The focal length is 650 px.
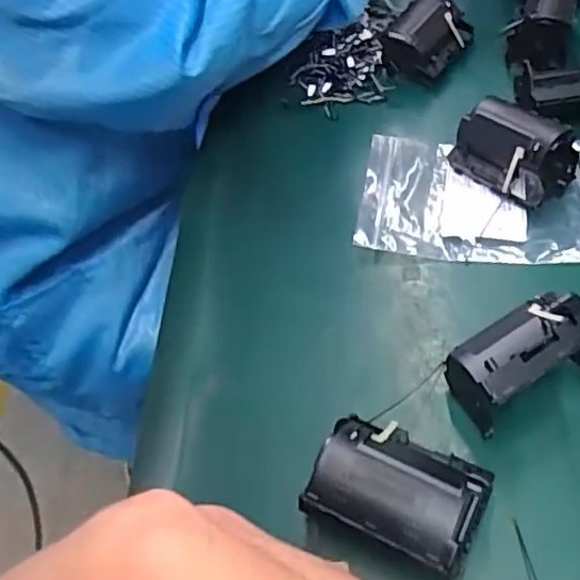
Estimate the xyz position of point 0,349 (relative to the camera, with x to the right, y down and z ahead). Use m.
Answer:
(-0.217, 0.040, 0.573)

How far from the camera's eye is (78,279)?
55.7 centimetres

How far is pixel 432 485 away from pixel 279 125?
0.958ft

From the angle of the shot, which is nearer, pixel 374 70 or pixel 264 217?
pixel 264 217

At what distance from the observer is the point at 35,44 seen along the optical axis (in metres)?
0.40

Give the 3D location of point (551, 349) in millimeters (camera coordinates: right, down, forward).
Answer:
(113, 26, 272)

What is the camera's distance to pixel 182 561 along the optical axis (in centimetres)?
14.1

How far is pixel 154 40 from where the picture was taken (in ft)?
1.30

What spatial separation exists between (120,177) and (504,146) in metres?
0.30

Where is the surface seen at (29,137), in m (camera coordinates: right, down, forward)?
(-0.177, -0.110, 0.490)

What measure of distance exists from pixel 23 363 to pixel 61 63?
0.27 m

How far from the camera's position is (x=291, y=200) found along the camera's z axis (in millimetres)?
421

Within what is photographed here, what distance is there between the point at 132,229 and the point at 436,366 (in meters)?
0.32

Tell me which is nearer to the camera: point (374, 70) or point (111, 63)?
point (111, 63)

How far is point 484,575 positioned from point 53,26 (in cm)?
35.9

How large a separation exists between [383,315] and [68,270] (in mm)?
293

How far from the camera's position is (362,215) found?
38.4 cm

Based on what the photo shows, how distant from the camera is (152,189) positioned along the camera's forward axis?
55.7 centimetres

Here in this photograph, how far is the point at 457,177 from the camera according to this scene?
0.41 meters

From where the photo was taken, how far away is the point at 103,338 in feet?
1.94
